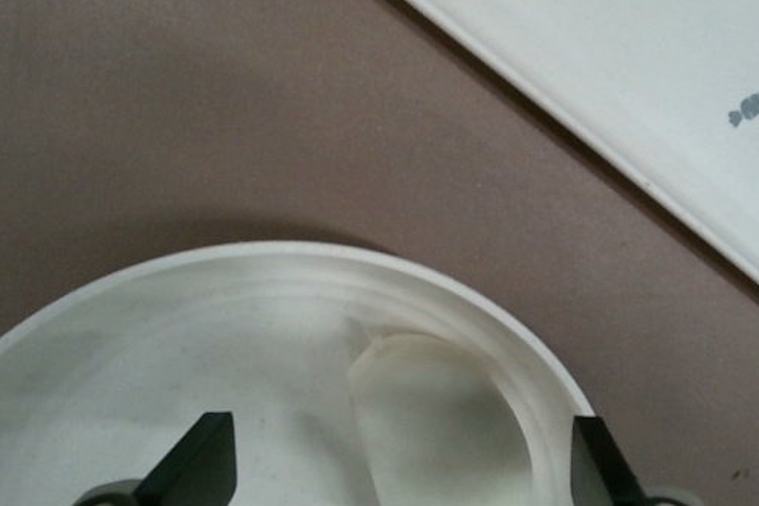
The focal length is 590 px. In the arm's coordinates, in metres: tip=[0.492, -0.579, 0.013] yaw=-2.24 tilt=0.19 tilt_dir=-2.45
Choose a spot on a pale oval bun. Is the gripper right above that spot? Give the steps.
Pale oval bun: pixel (451, 467)
Going straight down, the gripper lands at: (402, 452)
Offset right in the picture ≈ 0.014 m
Offset up in the picture ≈ -0.006 m
Picture right, in the arm's axes = (cos(yaw), sin(yaw)) = (cos(-2.24), sin(-2.24)) = (-0.620, -0.784)
Picture up, in the arm's axes = (-sin(yaw), cos(yaw)) = (0.784, -0.620)
Move = offset right × picture right + offset up × picture up = 0.014 × (-0.620, -0.784) + (-0.006) × (0.784, -0.620) = (-0.013, -0.007) m
Target = tip + move = (0.492, -0.579) + (-0.013, -0.007) = (0.479, -0.586) m
Distance to move = √((-0.013)² + (-0.007)²) = 0.015 m
Lined up (within 0.02 m)? 0.015 < 0.02, so yes
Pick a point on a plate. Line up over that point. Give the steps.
Plate: pixel (176, 344)
Going straight down, the gripper lands at: (402, 452)
Offset right in the picture ≈ -0.060 m
Offset up in the picture ≈ 0.032 m
Picture right, in the arm's axes = (cos(yaw), sin(yaw)) = (cos(-2.24), sin(-2.24)) = (-0.620, -0.784)
Picture up, in the arm's axes = (-sin(yaw), cos(yaw)) = (0.784, -0.620)
Move = offset right × picture right + offset up × picture up = -0.060 × (-0.620, -0.784) + 0.032 × (0.784, -0.620) = (0.062, 0.027) m
Target = tip + move = (0.492, -0.579) + (0.062, 0.027) = (0.554, -0.552) m
Distance to move = √(0.062² + 0.027²) = 0.068 m
Lined up to begin with (within 0.02 m)? 0.068 ≥ 0.02, so no
